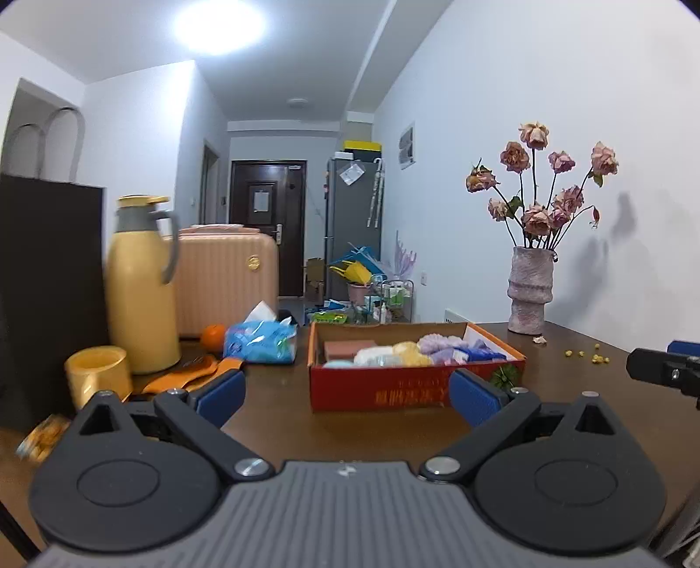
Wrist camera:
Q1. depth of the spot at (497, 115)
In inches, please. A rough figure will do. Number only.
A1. 47

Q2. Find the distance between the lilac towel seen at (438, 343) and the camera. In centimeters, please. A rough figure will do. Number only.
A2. 61

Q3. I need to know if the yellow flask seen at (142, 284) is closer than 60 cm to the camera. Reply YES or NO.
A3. YES

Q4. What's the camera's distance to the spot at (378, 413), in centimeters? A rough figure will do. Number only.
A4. 43

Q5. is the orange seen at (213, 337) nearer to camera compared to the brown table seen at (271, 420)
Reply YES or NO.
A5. NO

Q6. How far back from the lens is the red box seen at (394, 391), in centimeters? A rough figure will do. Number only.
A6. 43

